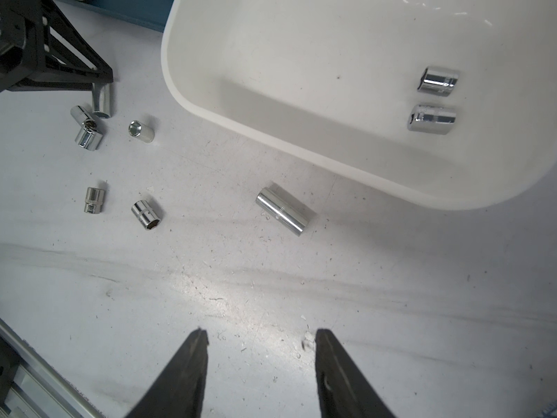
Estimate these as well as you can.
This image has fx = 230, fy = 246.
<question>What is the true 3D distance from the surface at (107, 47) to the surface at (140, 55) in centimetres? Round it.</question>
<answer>5cm.</answer>
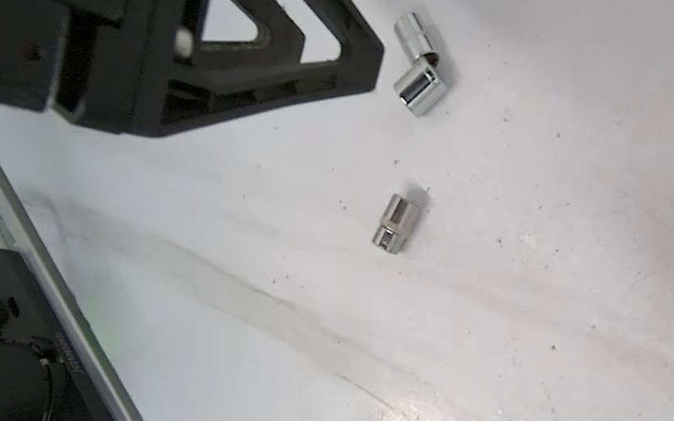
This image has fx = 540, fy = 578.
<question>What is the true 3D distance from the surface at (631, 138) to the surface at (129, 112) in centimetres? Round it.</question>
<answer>19cm.</answer>
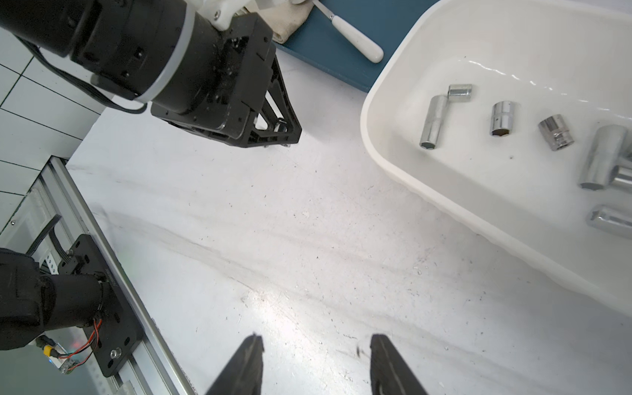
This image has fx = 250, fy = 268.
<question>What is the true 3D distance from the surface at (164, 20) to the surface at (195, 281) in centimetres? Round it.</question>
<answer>27cm.</answer>
